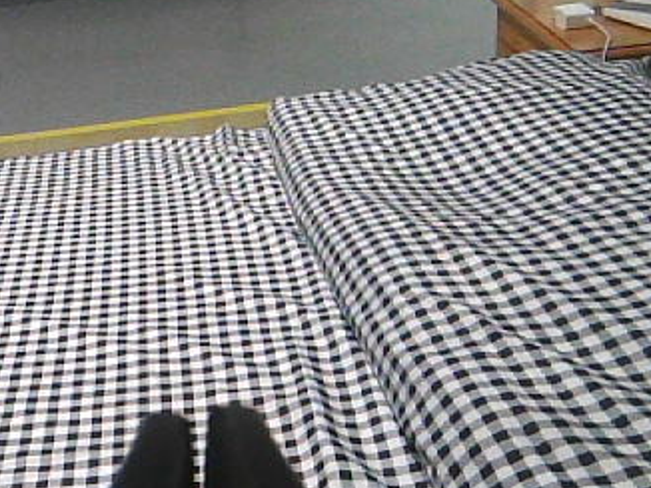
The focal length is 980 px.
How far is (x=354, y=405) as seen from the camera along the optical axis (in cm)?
87.4

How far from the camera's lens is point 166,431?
4.65 inches

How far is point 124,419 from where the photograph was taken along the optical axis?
0.86 meters

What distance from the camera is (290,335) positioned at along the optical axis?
3.213 feet

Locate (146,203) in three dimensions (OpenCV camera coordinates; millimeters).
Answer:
(-232, -54, 1272)

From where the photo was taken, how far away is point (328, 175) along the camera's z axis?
1.19 m

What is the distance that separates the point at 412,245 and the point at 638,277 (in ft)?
0.67

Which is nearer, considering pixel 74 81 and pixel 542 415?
pixel 542 415

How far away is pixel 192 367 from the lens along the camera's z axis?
0.93 meters

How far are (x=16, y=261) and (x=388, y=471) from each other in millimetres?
566

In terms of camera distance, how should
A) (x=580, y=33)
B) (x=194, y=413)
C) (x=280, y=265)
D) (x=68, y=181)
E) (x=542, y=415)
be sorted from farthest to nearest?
(x=580, y=33)
(x=68, y=181)
(x=280, y=265)
(x=194, y=413)
(x=542, y=415)

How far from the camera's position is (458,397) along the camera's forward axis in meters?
0.77

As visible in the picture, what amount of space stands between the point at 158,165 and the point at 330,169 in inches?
11.96

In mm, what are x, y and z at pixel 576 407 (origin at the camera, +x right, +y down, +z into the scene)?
(176, 115, 734)

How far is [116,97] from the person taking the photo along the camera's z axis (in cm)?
328.8

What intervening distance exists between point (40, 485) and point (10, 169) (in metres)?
0.74

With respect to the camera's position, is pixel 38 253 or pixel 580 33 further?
pixel 580 33

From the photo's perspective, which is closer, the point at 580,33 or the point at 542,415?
the point at 542,415

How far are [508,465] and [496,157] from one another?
0.54m

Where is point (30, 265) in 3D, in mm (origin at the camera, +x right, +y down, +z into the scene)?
(-347, 25, 1136)

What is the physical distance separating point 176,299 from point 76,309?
10.8 cm

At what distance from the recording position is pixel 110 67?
11.802ft

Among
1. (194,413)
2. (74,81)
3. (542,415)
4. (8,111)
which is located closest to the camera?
(542,415)
